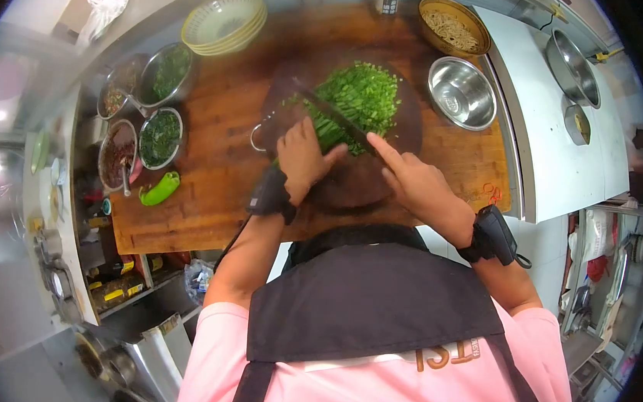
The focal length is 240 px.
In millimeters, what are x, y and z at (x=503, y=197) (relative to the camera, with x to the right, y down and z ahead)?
(471, -18, 477)

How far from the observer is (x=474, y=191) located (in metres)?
0.473

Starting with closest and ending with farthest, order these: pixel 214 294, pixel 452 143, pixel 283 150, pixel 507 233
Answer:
1. pixel 507 233
2. pixel 214 294
3. pixel 283 150
4. pixel 452 143

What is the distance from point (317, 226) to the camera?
0.505 metres

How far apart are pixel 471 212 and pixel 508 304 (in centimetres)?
13.7

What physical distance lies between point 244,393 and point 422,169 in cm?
29.6

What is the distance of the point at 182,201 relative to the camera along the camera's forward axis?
0.541 m

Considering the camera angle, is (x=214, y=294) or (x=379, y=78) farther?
(x=379, y=78)

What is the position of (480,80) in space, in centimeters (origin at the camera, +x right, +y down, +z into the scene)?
(37.1, -28.1, 40.0)

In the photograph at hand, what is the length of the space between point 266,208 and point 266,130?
0.742ft

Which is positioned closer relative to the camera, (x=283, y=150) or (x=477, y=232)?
(x=477, y=232)

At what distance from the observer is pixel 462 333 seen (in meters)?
0.144

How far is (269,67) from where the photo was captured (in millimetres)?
500

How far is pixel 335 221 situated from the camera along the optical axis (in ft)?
1.617

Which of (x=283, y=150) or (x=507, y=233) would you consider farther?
(x=283, y=150)

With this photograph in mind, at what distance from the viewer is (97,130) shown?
1.929ft

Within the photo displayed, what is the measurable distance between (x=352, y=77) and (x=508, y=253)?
1.349 ft

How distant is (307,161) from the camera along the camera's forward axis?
388 millimetres

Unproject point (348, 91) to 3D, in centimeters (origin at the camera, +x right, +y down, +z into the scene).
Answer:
(5.7, -21.6, 43.1)

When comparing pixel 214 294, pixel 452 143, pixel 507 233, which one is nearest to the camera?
pixel 507 233

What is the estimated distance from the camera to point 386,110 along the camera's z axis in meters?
0.434

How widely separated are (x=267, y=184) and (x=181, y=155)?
38.8 cm

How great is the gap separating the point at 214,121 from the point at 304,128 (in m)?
0.276
